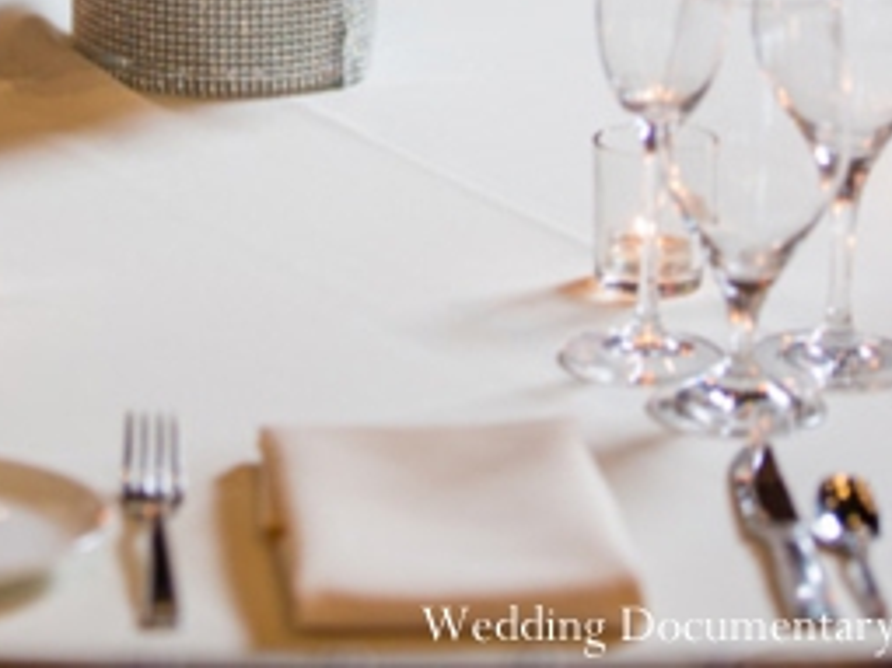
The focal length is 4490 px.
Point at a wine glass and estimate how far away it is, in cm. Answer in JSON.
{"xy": [655, 61], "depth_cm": 185.8}
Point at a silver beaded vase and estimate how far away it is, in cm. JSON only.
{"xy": [225, 5], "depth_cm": 219.0}
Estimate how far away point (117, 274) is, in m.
1.959
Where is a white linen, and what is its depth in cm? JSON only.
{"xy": [446, 526], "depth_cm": 169.2}
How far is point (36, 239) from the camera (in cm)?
200.2
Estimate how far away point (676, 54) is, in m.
1.843
